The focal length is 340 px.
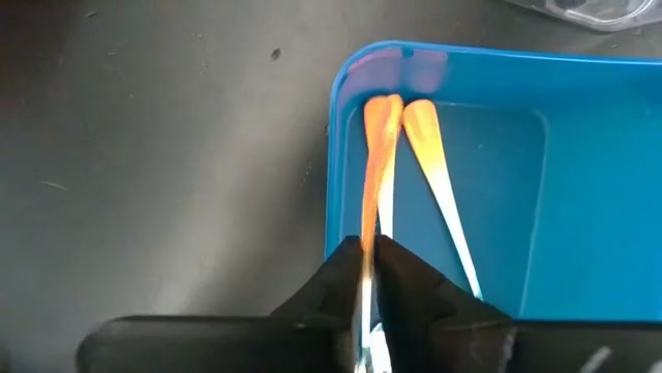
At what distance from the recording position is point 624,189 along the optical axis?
143 mm

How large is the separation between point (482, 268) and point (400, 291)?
0.139 metres

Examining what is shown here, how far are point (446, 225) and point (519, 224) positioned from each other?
42 millimetres

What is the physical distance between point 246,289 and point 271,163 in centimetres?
7.4

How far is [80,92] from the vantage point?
17.2 cm

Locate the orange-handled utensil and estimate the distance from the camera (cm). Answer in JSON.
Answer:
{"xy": [378, 135], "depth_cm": 16.5}

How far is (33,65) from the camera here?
170mm

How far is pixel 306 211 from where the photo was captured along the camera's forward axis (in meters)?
0.187

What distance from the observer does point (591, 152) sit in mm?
156

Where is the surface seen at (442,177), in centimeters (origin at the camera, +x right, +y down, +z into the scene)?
(5.9, -0.7, 18.1)

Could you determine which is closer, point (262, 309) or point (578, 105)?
point (578, 105)

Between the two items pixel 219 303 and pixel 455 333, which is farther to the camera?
pixel 219 303

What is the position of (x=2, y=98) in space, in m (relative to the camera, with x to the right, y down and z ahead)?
(-0.172, -0.047, 0.172)

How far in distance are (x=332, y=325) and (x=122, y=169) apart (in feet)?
0.608

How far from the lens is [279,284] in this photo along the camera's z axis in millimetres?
192

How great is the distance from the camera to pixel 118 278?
0.188 metres

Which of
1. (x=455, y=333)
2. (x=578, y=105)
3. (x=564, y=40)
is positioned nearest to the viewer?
(x=455, y=333)

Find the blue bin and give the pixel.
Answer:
(333, 155)

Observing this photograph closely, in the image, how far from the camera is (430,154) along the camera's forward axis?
178 millimetres
